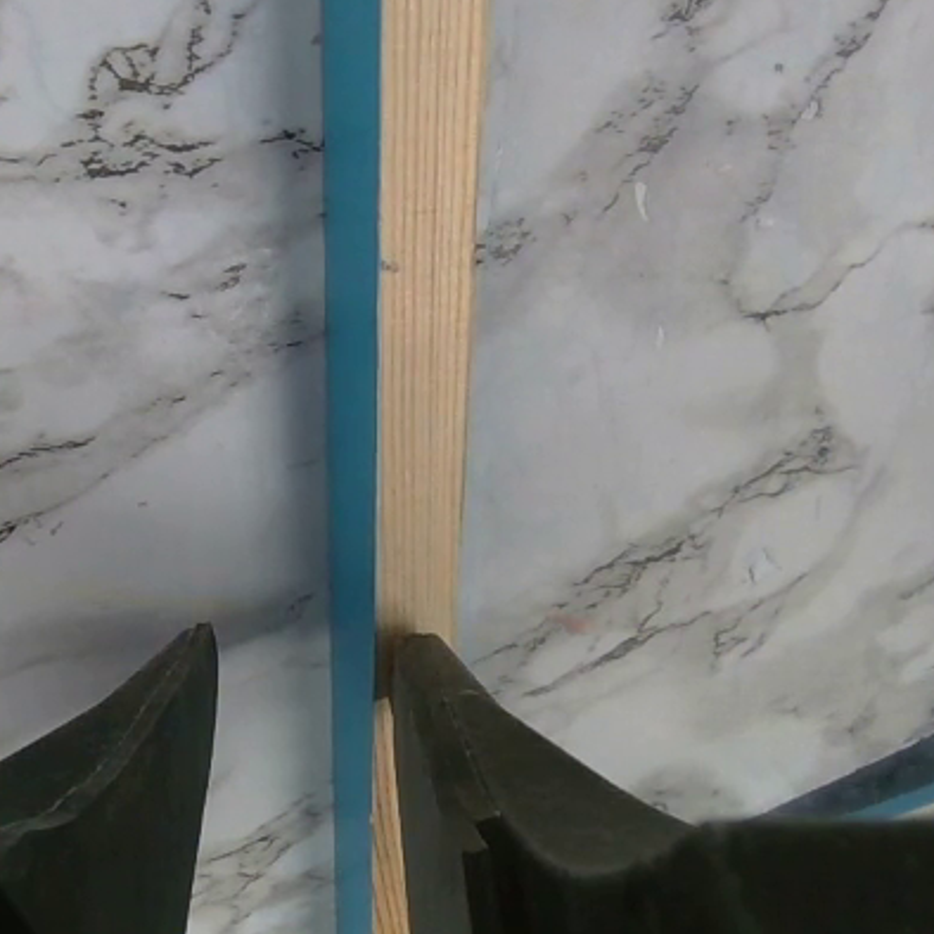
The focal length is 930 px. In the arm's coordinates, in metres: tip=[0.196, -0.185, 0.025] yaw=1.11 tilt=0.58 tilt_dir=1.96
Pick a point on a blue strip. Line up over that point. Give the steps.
Blue strip: pixel (352, 529)
Going straight down, the gripper lands at: (278, 611)
Offset right in the picture ≈ 0.009 m
Offset up in the picture ≈ 0.019 m
Picture right, in the arm's axes = (cos(yaw), sin(yaw)) = (cos(1.11), sin(1.11)) = (0.445, 0.896)
Picture up, in the arm's axes = (-sin(yaw), cos(yaw)) = (-0.896, 0.445)
Move = offset right × picture right + offset up × picture up = 0.009 × (0.445, 0.896) + 0.019 × (-0.896, 0.445) = (-0.013, 0.017) m
Goal = tip + move = (0.196, -0.185) + (-0.013, 0.017) = (0.183, -0.168) m
Length of the move = √((-0.013)² + 0.017²) = 0.021 m
Already lined up (within 0.02 m)? 0.021 ≥ 0.02, so no
